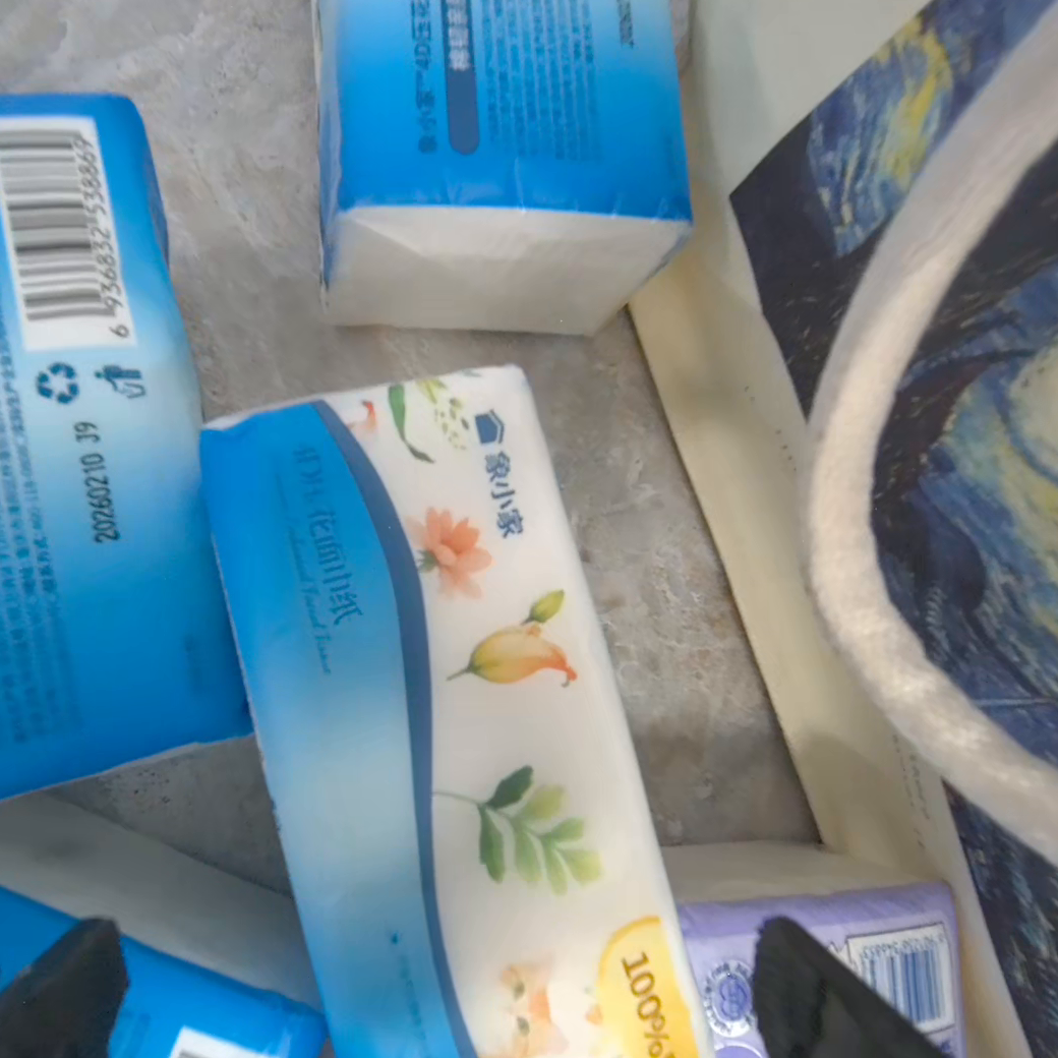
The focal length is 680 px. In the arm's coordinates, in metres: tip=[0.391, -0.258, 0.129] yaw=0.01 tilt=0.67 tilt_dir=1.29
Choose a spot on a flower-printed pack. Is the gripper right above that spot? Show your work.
Flower-printed pack: at (450, 761)
Going straight down, the gripper lands at: (412, 898)
Gap right in the image ≈ 0.007 m
Gap up in the image ≈ 0.021 m
Image right, in the arm's axes = (cos(yaw), sin(yaw)) = (cos(0.01), sin(0.01)) = (1.000, 0.010)
Image up, in the arm's axes = (-sin(yaw), cos(yaw)) = (-0.010, 1.000)
Move = gap right * image right + gap up * image up = 0.007 * (1.000, 0.010) + 0.021 * (-0.010, 1.000) = (0.007, 0.021) m
New position = tip + move = (0.391, -0.258) + (0.007, 0.021) = (0.398, -0.237) m
Length of the move = sqrt(0.007^2 + 0.021^2) = 0.022 m
Lined up (within 0.02 m)? 0.022 >= 0.02, so no
